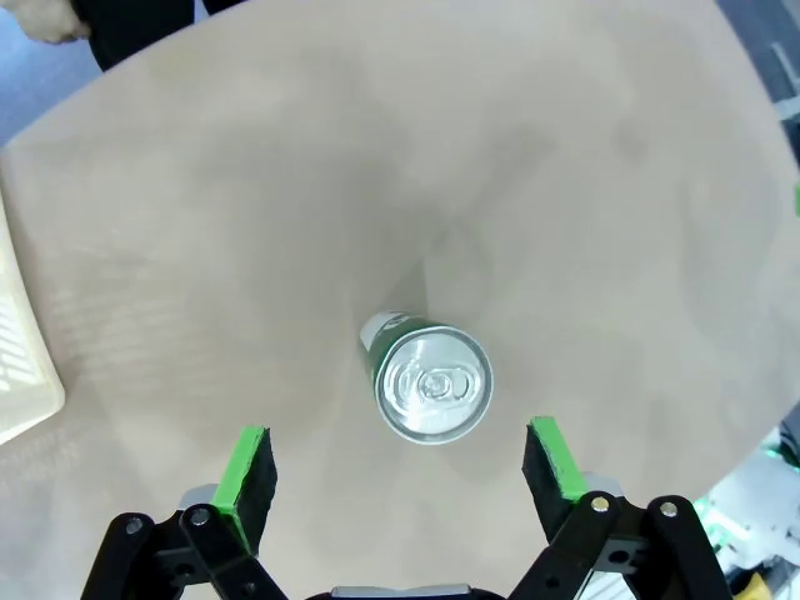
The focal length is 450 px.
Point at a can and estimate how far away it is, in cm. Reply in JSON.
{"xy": [431, 375], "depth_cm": 19.0}
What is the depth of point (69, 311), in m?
0.288
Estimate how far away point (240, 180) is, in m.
0.306
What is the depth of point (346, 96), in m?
0.315
